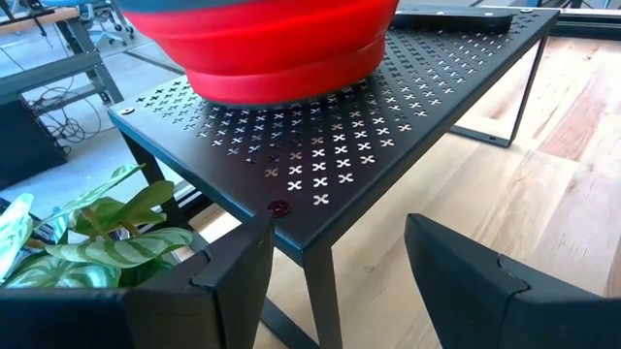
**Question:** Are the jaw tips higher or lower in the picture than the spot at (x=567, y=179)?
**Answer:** Lower

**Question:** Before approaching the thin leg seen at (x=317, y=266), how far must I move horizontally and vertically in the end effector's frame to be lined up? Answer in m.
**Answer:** Left by 0.01 m and down by 0.02 m

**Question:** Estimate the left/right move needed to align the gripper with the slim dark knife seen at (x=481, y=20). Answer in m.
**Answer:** Right by 0.13 m

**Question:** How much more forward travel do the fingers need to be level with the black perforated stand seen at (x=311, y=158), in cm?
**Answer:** About 6 cm

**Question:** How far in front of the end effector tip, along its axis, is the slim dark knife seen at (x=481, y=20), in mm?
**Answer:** About 190 mm

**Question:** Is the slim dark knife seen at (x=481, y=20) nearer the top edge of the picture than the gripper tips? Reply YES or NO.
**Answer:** YES

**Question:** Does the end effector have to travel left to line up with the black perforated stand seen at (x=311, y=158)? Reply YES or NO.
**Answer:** YES

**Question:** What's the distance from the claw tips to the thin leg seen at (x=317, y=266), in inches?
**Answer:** About 1 in

